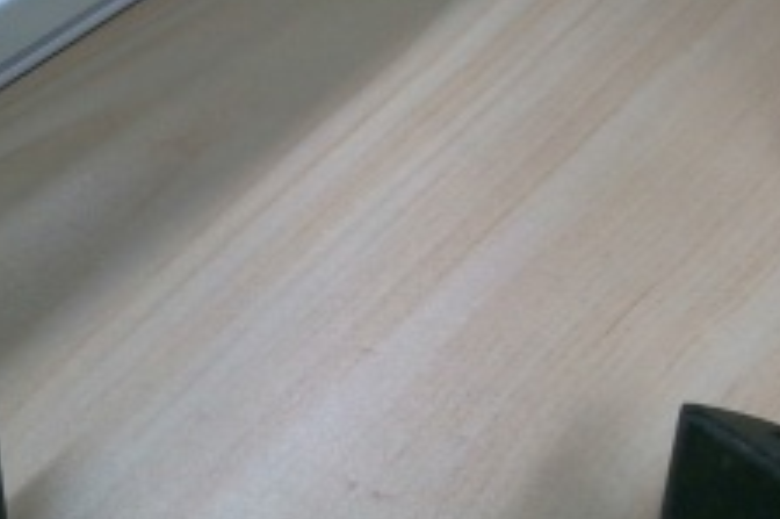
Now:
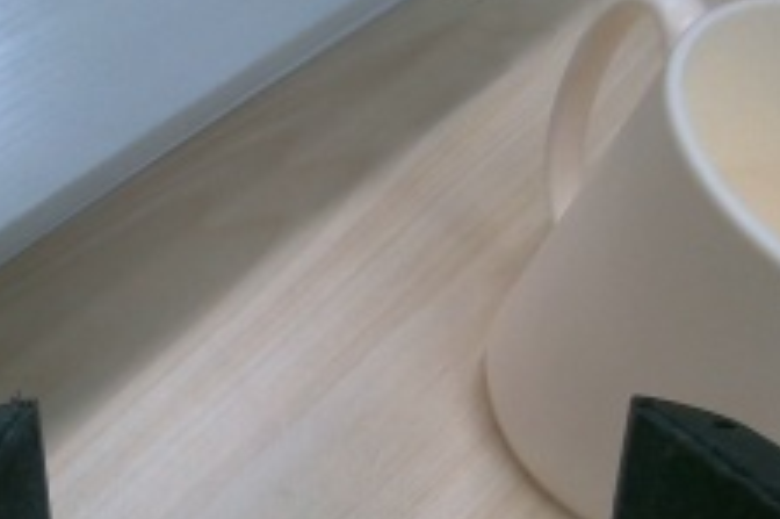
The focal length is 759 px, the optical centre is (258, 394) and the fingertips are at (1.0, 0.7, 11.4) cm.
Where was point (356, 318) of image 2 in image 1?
[604, 57]
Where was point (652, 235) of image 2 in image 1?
out of view
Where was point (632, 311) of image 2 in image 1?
out of view
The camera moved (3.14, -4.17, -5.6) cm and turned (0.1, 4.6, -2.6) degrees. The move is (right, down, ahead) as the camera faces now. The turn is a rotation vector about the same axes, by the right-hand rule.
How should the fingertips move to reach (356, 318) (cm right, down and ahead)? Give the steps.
Match in image 1: (604, 57)
Lens distortion: small
Without the rotation = (604, 57) rotated by (-0.1, -4.6, 2.6) degrees = (547, 84)
Shift in y = 84 - 318 = -234 px
Pixels from centre = 84 - 394 = -310 px
Depth = (focal length * move down - pixels from centre * move ahead) / shift = (759 * (-4.17) - (-310) * (-5.6)) / (-234) = (-3165.03 - 1736) / (-234) = -4901.03 / (-234) = 20.9 cm
Right of the camera = (x - centre x) * depth / focal length = (356 - 258) * 20.9 / 759 = 2.7 cm
Down from the camera = (y - centre y) * depth / focal length = (318 - 394) * 20.9 / 759 = -2.1 cm
From the fingertips = (right, down, depth) - fingertips = (2.7, -2.1, 20.9) - (1.0, 0.7, 11.4) = (1.7, -2.8, 9.5) cm
Would closing now pinch that exact spot? no
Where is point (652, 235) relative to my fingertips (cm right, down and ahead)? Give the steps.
Match in image 1: out of view, so can't triangulate
Estimated depth ≈ 12.5 cm
Right of the camera = (x - centre x) * depth / focal length = (652 - 258) * 12.5 / 759 = 6.5 cm
Down from the camera = (y - centre y) * depth / focal length = (235 - 394) * 12.5 / 759 = -2.6 cm
From the fingertips = (right, down, depth) - fingertips = (6.5, -2.6, 12.5) - (1.0, 0.7, 11.4) = (5.5, -3.3, 1.1) cm
Would closing now pinch that exact spot? no
